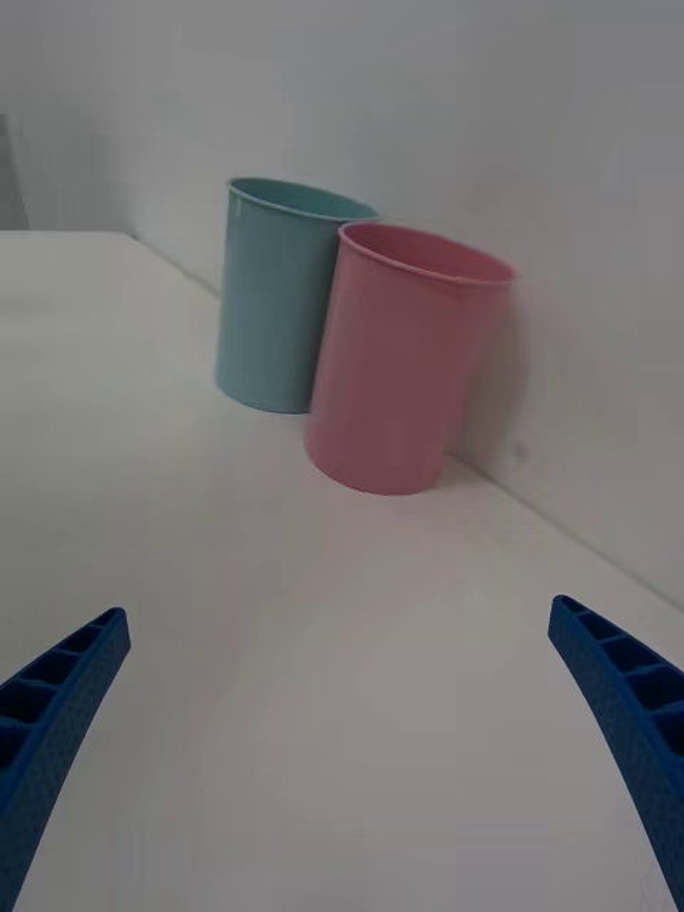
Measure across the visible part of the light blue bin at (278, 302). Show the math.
Real size ~ 26.4 cm
Opposite edges: (236, 401), (308, 187)
Size in pixels = sqrt((308 - 236)**2 + (401 - 187)**2) = 226 px
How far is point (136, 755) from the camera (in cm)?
31.2
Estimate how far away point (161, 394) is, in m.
0.634
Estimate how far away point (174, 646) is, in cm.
37.5
